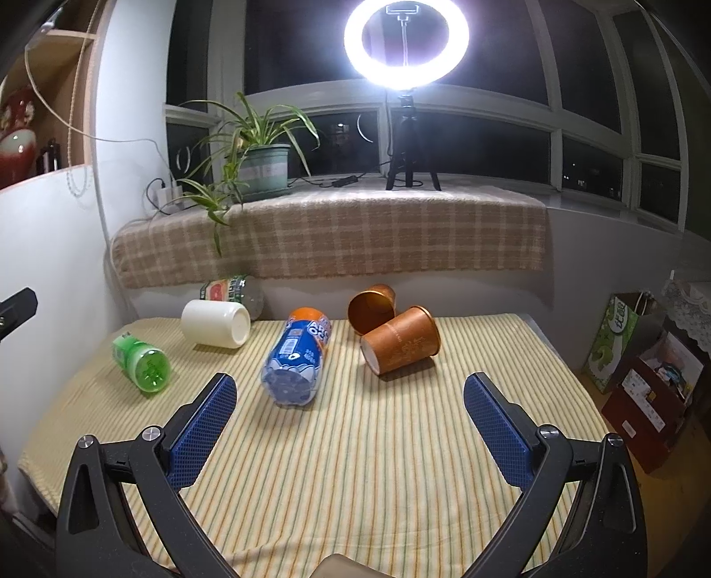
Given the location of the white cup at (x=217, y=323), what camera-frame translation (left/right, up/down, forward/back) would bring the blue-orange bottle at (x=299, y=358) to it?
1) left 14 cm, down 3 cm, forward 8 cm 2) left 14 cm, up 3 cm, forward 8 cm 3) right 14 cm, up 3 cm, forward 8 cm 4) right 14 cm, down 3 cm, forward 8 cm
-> 2
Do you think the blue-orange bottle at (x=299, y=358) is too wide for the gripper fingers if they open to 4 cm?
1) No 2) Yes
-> 2
